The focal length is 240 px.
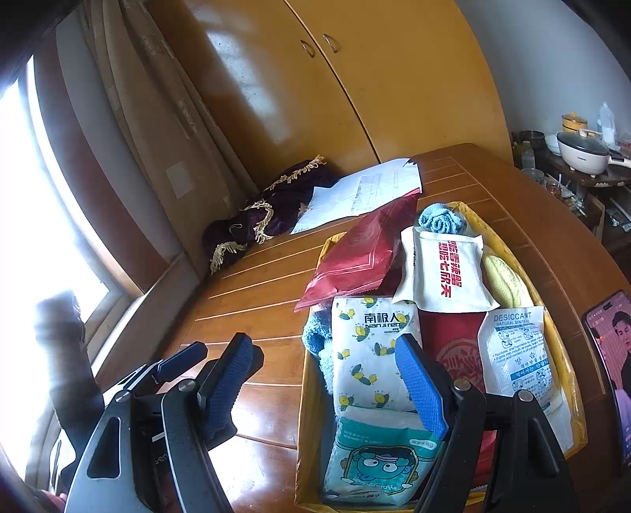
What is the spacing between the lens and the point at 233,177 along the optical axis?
2.340 feet

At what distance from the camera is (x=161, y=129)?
0.448 meters

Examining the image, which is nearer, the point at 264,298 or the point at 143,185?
the point at 264,298

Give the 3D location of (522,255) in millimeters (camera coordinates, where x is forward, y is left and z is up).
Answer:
(200, -223, 18)

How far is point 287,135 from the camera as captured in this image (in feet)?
2.092

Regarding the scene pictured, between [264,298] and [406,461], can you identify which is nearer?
[406,461]

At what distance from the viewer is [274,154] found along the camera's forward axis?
26.90 inches

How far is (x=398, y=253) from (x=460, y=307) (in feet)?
0.198

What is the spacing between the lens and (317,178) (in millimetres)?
643

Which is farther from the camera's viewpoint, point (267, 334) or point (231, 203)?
point (231, 203)

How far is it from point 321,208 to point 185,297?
0.404m

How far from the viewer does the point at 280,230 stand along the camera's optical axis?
21.64 inches

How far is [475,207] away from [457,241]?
198 millimetres

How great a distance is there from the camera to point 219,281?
0.520 meters

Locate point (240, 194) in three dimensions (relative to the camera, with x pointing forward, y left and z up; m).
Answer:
(0.731, 0.262, 0.250)

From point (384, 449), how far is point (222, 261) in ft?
1.791

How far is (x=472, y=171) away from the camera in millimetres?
386

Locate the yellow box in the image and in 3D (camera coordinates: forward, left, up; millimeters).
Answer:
(311, 379), at (171, 8, -81)
